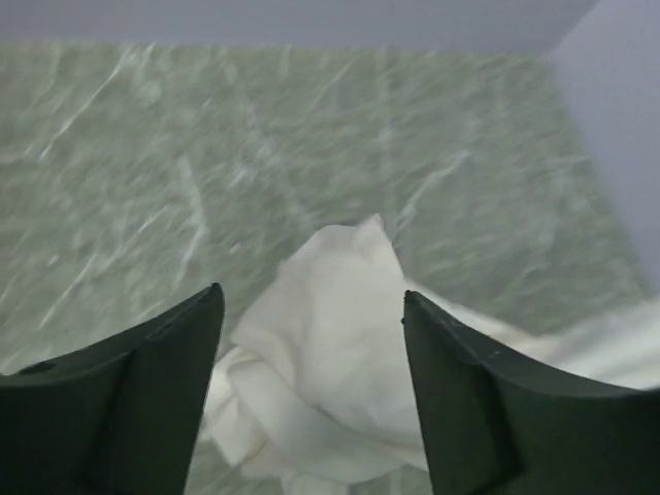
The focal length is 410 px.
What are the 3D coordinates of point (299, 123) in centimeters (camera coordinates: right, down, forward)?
(-3.8, -16.7, 53.0)

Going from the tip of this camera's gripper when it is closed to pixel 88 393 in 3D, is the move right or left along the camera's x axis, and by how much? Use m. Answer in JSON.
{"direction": "left", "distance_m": 0.035}

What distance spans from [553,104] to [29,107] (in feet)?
2.510

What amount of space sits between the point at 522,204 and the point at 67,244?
0.585 metres

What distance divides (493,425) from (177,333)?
7.8cm

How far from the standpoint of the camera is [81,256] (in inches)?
15.93

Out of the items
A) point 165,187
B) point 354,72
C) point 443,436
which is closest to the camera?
point 443,436

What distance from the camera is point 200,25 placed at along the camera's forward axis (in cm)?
50.9

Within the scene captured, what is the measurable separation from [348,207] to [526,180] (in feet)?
0.986

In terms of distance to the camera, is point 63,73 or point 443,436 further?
point 63,73

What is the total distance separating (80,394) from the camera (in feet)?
0.217

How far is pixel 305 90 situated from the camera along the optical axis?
1.808 ft

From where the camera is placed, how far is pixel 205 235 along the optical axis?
1.467 feet

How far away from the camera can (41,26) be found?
1.500 ft

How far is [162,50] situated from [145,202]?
0.215 metres

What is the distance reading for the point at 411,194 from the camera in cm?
54.3

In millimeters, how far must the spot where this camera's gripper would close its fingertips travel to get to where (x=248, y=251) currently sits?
317

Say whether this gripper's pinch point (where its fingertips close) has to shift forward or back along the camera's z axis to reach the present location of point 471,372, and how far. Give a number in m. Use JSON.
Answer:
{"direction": "back", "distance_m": 0.069}

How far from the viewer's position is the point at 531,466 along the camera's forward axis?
0.061 meters

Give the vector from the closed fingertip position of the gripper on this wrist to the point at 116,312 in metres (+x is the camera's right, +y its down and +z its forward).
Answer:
(-0.204, 0.044, 0.247)

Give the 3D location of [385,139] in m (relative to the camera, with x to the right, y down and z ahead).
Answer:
(0.079, -0.154, 0.561)

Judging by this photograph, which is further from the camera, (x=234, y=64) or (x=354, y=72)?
(x=354, y=72)

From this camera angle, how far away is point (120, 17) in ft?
1.547

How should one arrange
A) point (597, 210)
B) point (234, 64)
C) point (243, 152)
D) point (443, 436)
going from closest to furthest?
point (443, 436), point (243, 152), point (234, 64), point (597, 210)

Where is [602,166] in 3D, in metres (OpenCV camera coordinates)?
(0.461, -0.141, 0.671)

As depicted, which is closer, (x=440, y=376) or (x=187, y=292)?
(x=440, y=376)

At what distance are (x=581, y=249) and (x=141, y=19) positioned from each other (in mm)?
673
